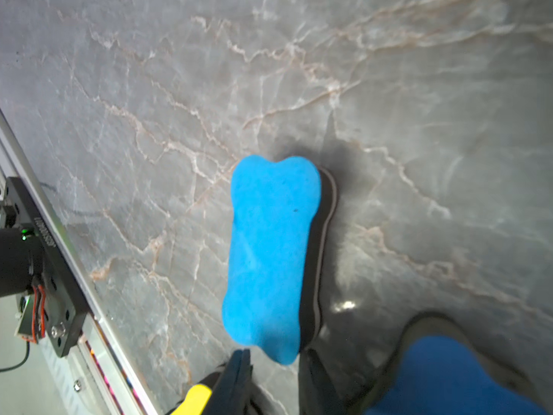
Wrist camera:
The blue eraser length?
~6.6 centimeters

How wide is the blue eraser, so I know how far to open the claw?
~3.6 centimeters

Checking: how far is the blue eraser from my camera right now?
~8.9 centimeters

